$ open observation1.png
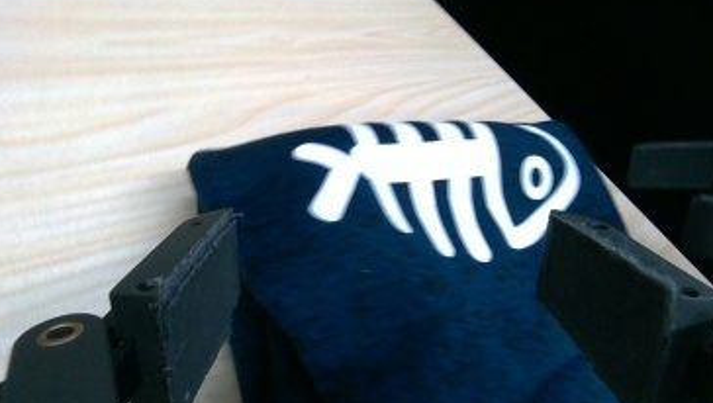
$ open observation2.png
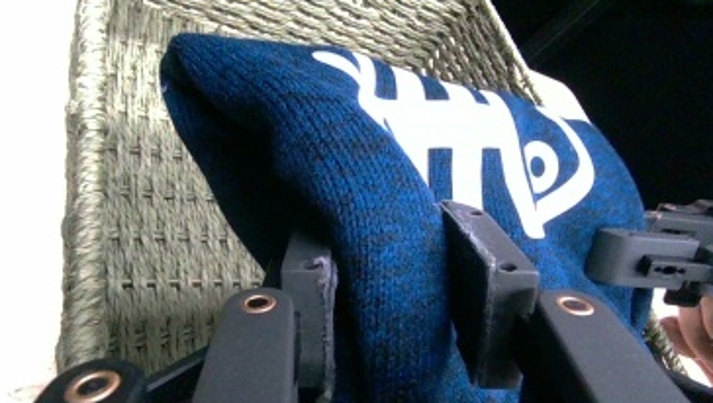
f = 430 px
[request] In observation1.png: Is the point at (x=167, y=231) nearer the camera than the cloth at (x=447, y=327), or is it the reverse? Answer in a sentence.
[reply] From the camera's viewpoint, the closer of the point at (x=167, y=231) and the cloth at (x=447, y=327) is the cloth at (x=447, y=327).
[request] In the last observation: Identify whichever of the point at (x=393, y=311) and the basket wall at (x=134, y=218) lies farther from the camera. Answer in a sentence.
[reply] As for the point at (x=393, y=311) and the basket wall at (x=134, y=218), the farther away is the basket wall at (x=134, y=218).
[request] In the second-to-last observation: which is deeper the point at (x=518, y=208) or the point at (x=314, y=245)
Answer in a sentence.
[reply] Measured from the camera, the farther of the point at (x=518, y=208) and the point at (x=314, y=245) is the point at (x=518, y=208).
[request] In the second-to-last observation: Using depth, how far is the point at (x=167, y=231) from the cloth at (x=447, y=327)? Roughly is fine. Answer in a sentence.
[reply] As the crow flies, the point at (x=167, y=231) to the cloth at (x=447, y=327) is 4 in.
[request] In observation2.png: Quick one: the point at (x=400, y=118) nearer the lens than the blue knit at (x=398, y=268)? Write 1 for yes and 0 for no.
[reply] 0
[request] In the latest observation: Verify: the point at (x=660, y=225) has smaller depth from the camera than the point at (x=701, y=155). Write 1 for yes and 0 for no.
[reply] 1
